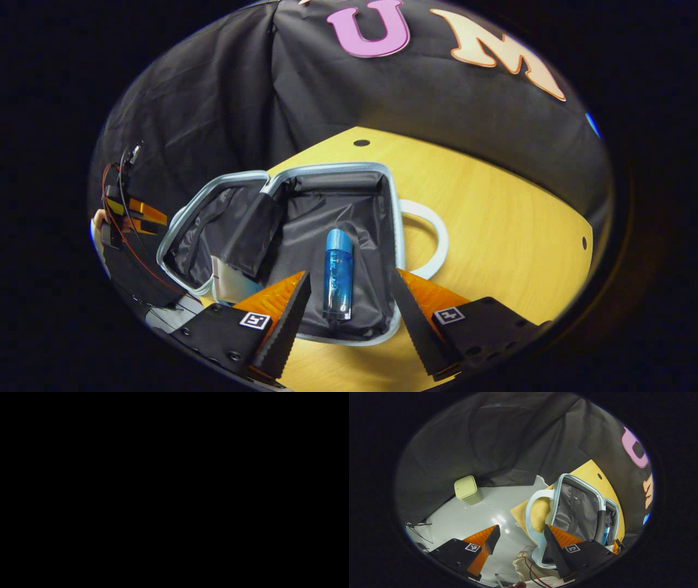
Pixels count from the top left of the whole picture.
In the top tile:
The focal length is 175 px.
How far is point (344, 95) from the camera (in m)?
0.57
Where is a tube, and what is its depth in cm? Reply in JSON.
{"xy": [232, 283], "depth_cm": 14.9}
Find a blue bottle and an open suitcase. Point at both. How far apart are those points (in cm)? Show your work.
Blue bottle: pixel (338, 274), depth ≈ 19.5 cm
Open suitcase: pixel (395, 218), depth ≈ 21.8 cm
Gap in the image plane ≈ 10.5 cm
Depth gap = 21.8 - 19.5 = 2.3 cm
Distance = √(gap in the image plane² + depth gap²) = √(10.5² + 2.3²) = 10.7 cm
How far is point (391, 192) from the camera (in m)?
0.26
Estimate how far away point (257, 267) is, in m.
0.21
